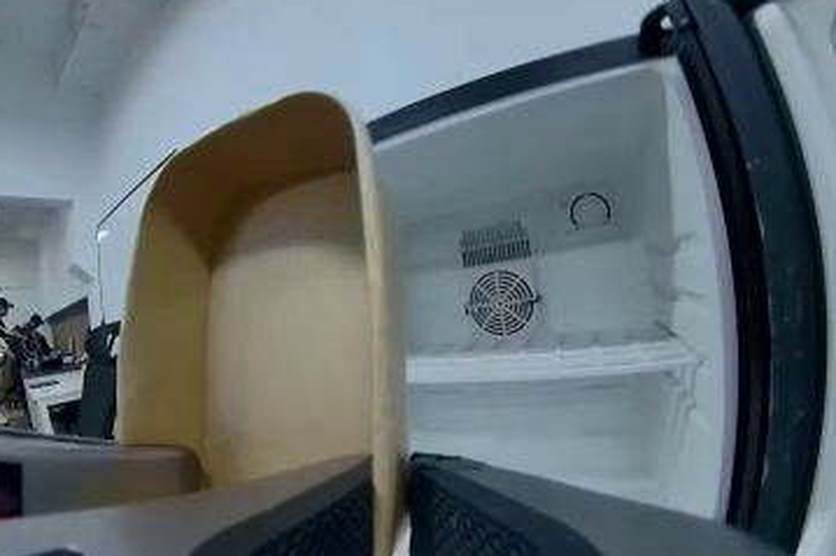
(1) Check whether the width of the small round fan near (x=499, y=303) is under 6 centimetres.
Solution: no
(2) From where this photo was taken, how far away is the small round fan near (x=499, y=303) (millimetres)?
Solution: 427
